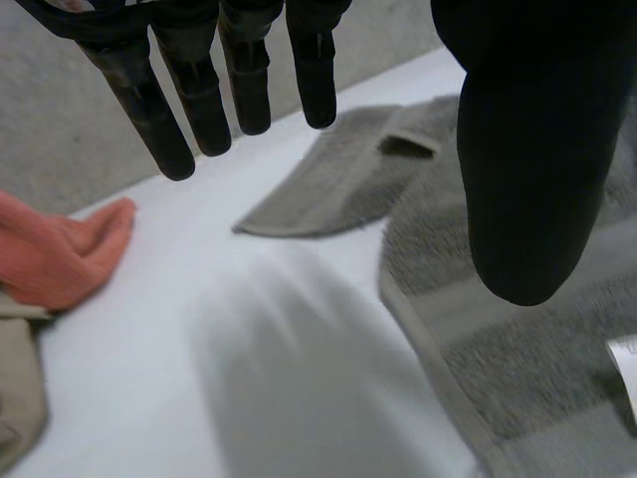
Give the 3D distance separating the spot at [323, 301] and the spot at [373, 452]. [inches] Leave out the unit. 3.8
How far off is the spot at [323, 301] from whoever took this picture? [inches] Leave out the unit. 9.1
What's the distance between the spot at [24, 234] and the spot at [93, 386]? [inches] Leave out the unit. 5.1
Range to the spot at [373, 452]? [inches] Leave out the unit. 5.9
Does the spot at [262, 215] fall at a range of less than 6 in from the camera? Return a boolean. False
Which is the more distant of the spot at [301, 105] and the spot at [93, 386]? spot at [301, 105]
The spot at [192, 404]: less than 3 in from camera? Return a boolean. False
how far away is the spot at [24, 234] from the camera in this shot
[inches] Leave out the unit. 11.0
